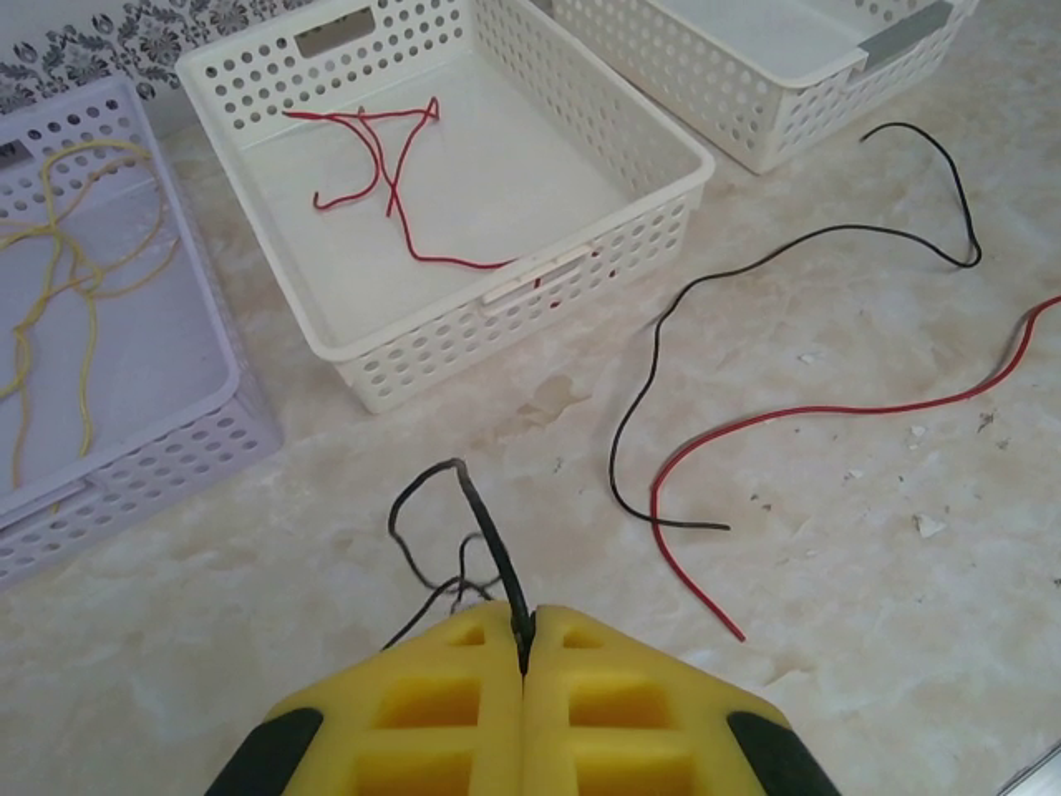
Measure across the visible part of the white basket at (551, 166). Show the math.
Physical span ~ 25.2 cm
Edges: (260, 245), (610, 70)
Span in pixels = sqrt((610 - 260)**2 + (245 - 70)**2) = 391 px
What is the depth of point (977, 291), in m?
0.412
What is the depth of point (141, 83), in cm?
54.1
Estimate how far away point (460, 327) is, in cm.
37.3
